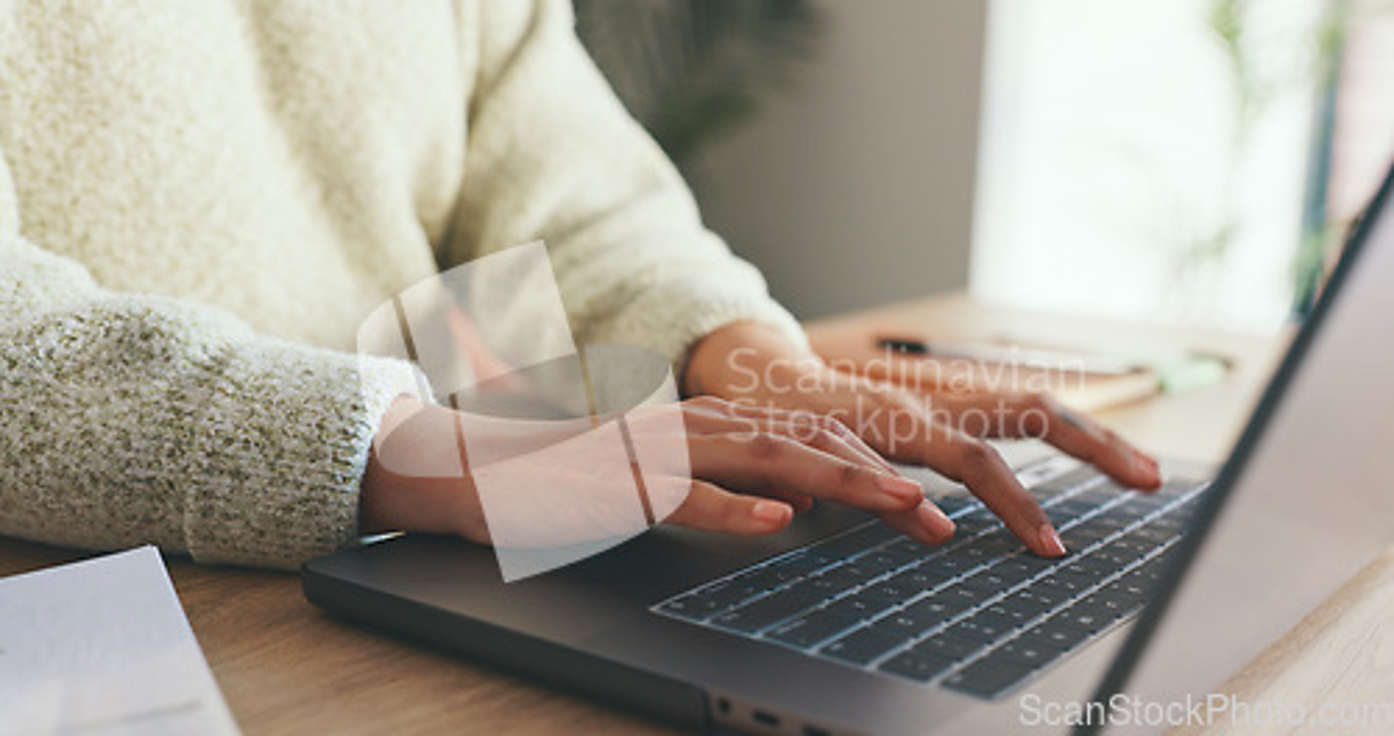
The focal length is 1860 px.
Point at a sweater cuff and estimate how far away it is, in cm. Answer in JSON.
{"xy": [288, 453], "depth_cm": 64.1}
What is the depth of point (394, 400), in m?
0.671
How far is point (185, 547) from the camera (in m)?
0.671
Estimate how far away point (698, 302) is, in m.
0.911
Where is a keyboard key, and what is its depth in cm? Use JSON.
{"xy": [765, 611], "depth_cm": 58.4}
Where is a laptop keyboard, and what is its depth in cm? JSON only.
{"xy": [960, 589], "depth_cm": 60.6}
